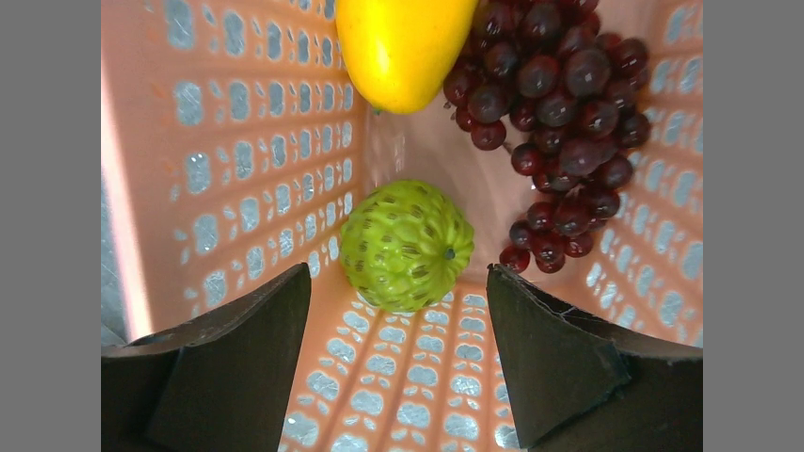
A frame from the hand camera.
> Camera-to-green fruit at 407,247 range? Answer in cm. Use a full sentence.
The green fruit at 407,247 lies at roughly 18.8 centimeters from the camera.
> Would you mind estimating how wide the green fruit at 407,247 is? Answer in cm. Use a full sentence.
The green fruit at 407,247 measures 7.3 centimeters across.
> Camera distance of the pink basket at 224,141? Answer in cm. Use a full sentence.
The pink basket at 224,141 appears at a camera distance of 13.0 centimeters.
